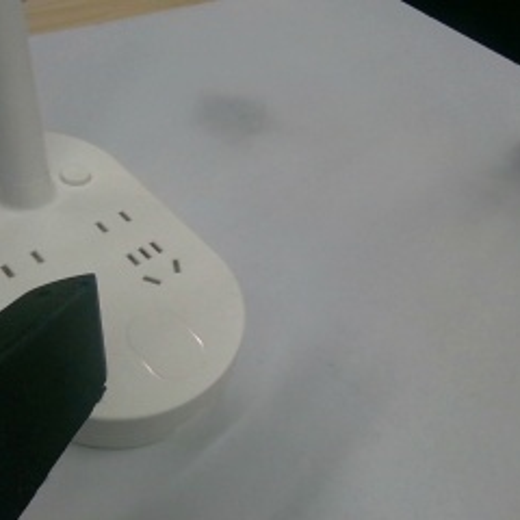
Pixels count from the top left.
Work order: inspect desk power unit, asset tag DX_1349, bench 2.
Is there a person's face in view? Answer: No, there isn't.
Depth estimate for the round button at x=167, y=345, please. (Unit: mm) Answer: 191
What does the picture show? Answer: A white rounded base with socket slots and an upright post stands on a pale surface, with a dark gripper finger in front of it at the lower left.
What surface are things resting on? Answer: They are on a plain, pale grey-white surface.
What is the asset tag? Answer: The asset tag is DX_1349.
